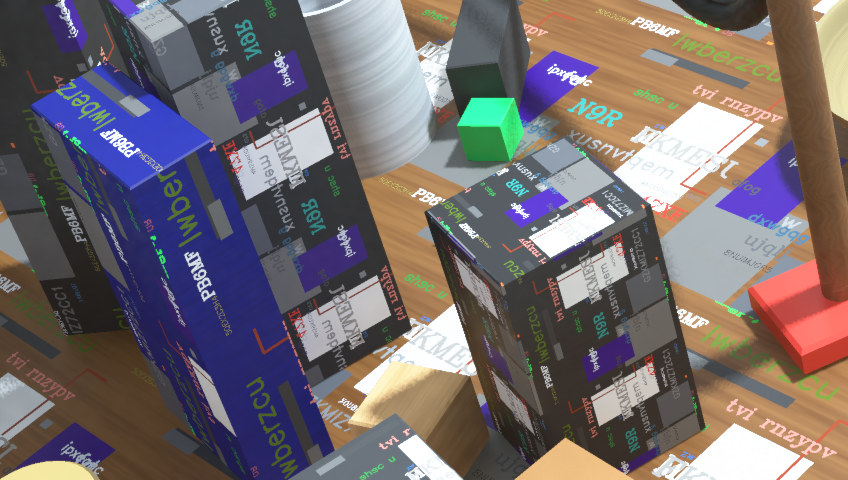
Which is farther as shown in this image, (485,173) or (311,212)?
(485,173)

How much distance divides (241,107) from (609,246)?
179 mm

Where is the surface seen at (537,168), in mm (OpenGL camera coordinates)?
(47, 30, -897)

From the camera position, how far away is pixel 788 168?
1060mm

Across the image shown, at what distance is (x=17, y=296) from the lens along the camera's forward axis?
3.751 ft

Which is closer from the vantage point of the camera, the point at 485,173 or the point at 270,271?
the point at 270,271

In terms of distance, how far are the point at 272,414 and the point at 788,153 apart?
29.8 centimetres

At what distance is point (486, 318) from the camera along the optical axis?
2.915 ft

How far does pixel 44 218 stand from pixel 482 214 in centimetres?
27.0

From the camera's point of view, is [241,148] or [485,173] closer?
[241,148]

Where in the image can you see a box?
(184, 272)

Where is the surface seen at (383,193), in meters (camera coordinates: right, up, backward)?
(-0.021, 0.024, -1.131)

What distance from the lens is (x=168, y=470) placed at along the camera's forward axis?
1006 mm

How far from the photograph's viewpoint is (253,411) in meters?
0.94

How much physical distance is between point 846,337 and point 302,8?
1.212 ft

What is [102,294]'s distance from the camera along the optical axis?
1.08 metres

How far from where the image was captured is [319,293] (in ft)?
3.29

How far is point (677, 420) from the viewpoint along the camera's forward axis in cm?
92.6
